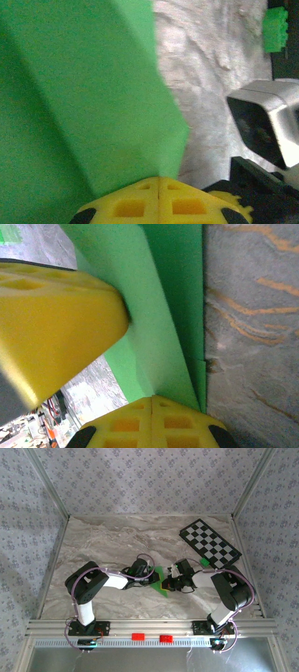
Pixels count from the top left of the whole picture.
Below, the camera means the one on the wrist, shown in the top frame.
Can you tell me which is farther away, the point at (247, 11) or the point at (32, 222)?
Of the point at (247, 11) and the point at (32, 222), the one with the larger depth is the point at (247, 11).

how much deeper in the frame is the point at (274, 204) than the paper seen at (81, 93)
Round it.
The depth of the point at (274, 204) exceeds that of the paper seen at (81, 93) by 4cm.

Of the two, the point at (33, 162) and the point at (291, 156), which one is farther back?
Between the point at (33, 162) and the point at (291, 156), the more distant from the lens is the point at (291, 156).

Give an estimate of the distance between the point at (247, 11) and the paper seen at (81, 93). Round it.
The paper seen at (81, 93) lies at a distance from the point at (247, 11) of about 22cm.

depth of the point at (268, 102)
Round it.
The camera's distance to the point at (268, 102) comes out to 9cm.

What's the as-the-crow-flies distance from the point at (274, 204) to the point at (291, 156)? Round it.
The vector from the point at (274, 204) to the point at (291, 156) has a length of 3cm.

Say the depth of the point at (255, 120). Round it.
Measured from the camera, the point at (255, 120) is 11cm away.

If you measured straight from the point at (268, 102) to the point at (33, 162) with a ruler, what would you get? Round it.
The vector from the point at (268, 102) to the point at (33, 162) has a length of 10cm.

